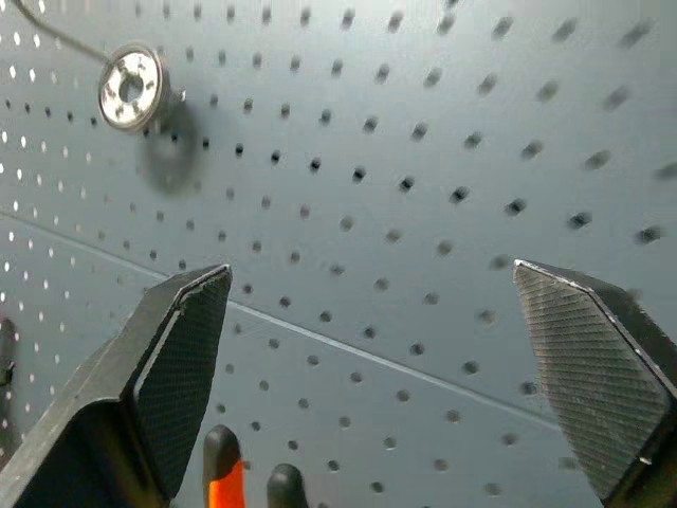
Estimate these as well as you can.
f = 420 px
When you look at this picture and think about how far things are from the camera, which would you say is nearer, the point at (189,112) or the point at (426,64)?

point at (426,64)

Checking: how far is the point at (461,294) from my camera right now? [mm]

186

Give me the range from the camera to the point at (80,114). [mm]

273

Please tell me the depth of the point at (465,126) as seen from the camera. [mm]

179

